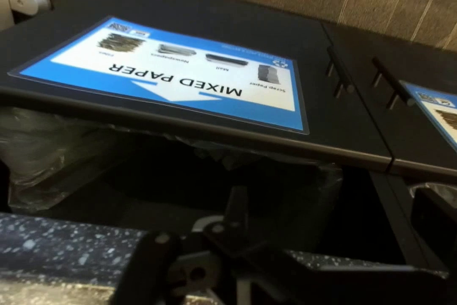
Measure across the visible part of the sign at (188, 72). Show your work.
Real size ≈ 28.3 cm
Edges: (62, 46), (302, 97)
Apparent size = √((302 − 62)² + (97 − 46)²) = 245 px
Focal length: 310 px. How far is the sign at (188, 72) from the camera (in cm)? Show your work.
Depth = focal length × real size / apparent size = 310 × 28.3 / 245 = 35.8 cm
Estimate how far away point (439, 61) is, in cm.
75.5
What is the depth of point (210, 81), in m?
0.368
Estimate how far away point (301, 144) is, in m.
0.313
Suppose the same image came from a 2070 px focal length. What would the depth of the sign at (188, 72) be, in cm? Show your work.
Depth = focal length × real size / apparent size = 2070 × 28.3 / 245 = 239.1 cm
